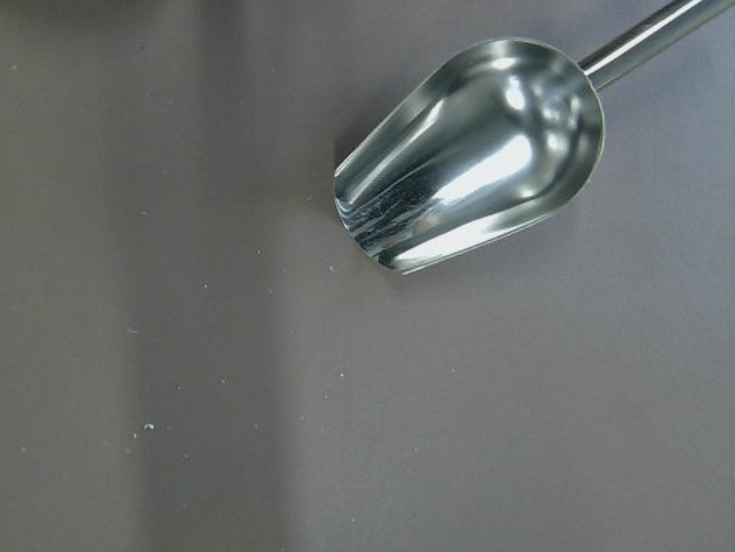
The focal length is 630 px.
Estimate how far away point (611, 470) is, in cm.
36.3
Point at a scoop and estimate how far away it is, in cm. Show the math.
Position in the image: (477, 157)
Opposite edges: (505, 39), (600, 156)
Apparent span = sqrt((600 - 505)**2 + (156 - 39)**2) = 151 px
Physical span ~ 7.6 cm
Depth = focal length * physical span / apparent span = 630 * 7.6 / 151 = 31.7 cm
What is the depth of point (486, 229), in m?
0.34
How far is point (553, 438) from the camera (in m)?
0.36
